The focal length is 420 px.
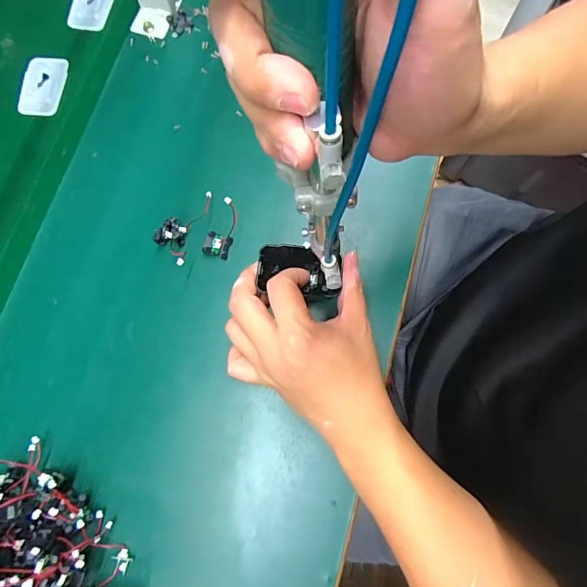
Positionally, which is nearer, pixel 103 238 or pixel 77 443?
pixel 77 443

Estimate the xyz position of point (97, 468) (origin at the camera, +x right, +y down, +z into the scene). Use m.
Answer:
(-0.160, 0.143, 0.345)

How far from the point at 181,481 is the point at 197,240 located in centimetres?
20.8

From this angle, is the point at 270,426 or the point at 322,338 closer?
the point at 322,338

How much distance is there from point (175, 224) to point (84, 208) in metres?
0.095

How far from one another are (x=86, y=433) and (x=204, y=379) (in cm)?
10.6

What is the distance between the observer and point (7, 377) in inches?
14.29

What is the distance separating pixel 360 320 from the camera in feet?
1.072

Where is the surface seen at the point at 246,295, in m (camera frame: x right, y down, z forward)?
(-0.036, 0.001, 0.327)

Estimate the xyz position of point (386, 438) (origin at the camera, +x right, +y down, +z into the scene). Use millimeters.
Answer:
(67, 105, 304)

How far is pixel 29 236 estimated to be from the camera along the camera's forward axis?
0.395 m

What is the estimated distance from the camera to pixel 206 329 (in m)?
0.378

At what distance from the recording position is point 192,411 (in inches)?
13.97

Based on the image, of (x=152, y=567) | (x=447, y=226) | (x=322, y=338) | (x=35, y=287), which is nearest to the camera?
(x=322, y=338)

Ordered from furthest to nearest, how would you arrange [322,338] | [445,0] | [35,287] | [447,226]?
[447,226] → [35,287] → [322,338] → [445,0]

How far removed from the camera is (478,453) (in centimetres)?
32.2

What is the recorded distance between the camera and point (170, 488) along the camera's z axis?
1.130 ft

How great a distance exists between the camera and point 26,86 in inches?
17.17

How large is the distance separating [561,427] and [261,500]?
22.6 centimetres

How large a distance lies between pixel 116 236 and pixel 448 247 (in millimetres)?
359

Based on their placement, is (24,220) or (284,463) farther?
(24,220)

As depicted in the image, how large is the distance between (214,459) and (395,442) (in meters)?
0.149

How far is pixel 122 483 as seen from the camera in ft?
1.128
